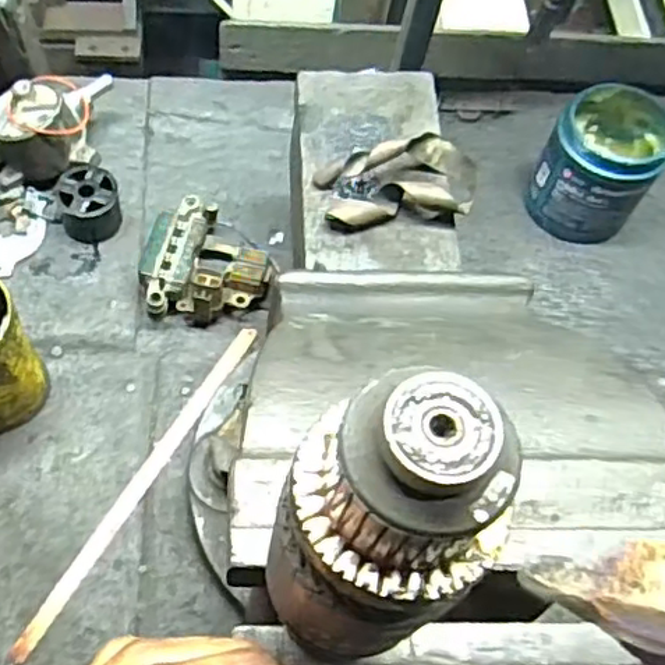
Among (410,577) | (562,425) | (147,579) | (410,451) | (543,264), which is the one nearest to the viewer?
(410,451)

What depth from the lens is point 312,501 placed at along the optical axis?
17.2 cm

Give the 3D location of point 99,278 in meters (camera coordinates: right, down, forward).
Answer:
(-0.199, -0.046, 0.657)

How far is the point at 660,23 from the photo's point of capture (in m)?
1.153

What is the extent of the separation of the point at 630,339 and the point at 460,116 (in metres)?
0.270

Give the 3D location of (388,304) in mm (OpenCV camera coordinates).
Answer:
(30, -15, 454)

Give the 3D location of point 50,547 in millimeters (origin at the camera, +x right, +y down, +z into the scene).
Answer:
(-203, 155, 544)

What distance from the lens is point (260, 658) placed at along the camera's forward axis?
0.703 feet

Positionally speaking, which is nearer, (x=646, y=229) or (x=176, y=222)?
(x=176, y=222)

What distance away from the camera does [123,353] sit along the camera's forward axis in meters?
0.625

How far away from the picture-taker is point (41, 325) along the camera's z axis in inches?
24.65

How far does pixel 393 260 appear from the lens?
0.512 metres

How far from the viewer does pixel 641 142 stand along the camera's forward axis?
726mm

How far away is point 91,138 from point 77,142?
4.8 centimetres

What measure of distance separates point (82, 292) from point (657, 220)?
523 mm

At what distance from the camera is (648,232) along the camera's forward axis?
2.501ft

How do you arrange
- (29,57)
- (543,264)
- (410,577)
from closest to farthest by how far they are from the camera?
(410,577) → (29,57) → (543,264)

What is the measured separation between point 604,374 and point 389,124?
0.885ft

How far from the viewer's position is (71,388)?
1.998 ft

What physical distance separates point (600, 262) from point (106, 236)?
1.443 feet

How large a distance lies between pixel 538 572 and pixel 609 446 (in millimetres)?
192

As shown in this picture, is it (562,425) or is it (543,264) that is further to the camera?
(543,264)
